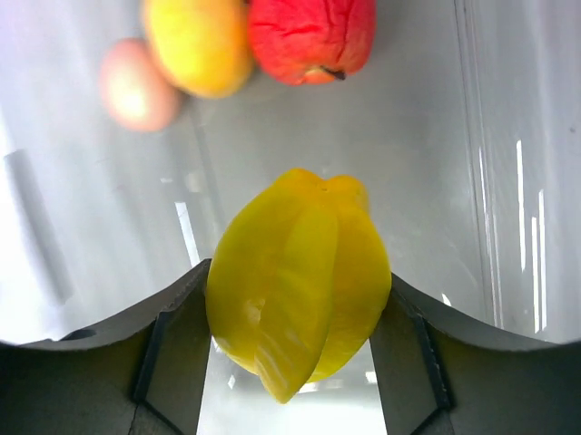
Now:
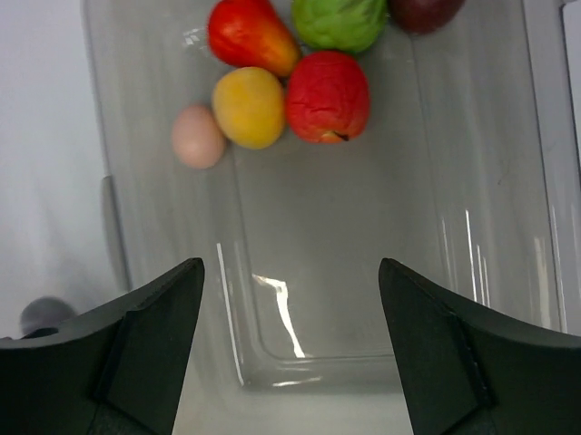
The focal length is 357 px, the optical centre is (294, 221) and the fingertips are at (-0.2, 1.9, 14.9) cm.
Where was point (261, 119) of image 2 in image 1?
[215, 53]
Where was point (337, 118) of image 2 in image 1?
[323, 45]
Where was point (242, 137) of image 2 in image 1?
[192, 83]
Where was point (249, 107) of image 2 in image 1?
[192, 36]
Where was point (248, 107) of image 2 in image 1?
[191, 36]
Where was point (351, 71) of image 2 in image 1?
out of view
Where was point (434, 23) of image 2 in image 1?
out of view
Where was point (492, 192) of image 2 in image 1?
[560, 144]
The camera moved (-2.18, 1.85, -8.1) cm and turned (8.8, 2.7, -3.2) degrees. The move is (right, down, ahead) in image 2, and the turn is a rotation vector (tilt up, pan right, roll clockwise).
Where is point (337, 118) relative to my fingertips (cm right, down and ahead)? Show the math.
In image 1: (323, 45)
Lens distortion: small
Corrected for the turn = (323, 45) rotated by (-8.8, -2.7, 3.2) degrees = (313, 111)
Parallax in x = 313 - 337 = -24 px
Pixels from centre = 313 - 294 = 19 px
Depth = (focal length * move right - pixels from centre * move ahead) / parallax = (357 * (-2.18) - 19 * (-8.1)) / (-24) = (-778.26 - (-153.9)) / (-24) = -624.36 / (-24) = 26.0 cm
Right of the camera = (x - centre x) * depth / focal length = (337 - 294) * 26.0 / 357 = 3.1 cm
Down from the camera = (y - centre y) * depth / focal length = (118 - 221) * 26.0 / 357 = -7.5 cm
From the fingertips = (right, down, depth) - fingertips = (3.1, -7.5, 26.0) - (-0.2, 1.9, 14.9) = (3.3, -9.4, 11.1) cm
Between the fingers? no
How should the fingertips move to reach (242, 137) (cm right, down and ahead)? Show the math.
In image 1: (192, 83)
Lens distortion: small
Corrected for the turn = (192, 83) rotated by (-8.8, -2.7, 3.2) degrees = (185, 136)
Parallax in x = 185 - 242 = -57 px
Pixels from centre = 185 - 294 = -109 px
Depth = (focal length * move right - pixels from centre * move ahead) / parallax = (357 * (-2.18) - (-109) * (-8.1)) / (-57) = (-778.26 - 882.9) / (-57) = -1661.16 / (-57) = 29.1 cm
Right of the camera = (x - centre x) * depth / focal length = (242 - 294) * 29.1 / 357 = -4.2 cm
Down from the camera = (y - centre y) * depth / focal length = (137 - 221) * 29.1 / 357 = -6.8 cm
From the fingertips = (right, down, depth) - fingertips = (-4.2, -6.8, 29.1) - (-0.2, 1.9, 14.9) = (-4.0, -8.7, 14.2) cm
Between the fingers? no
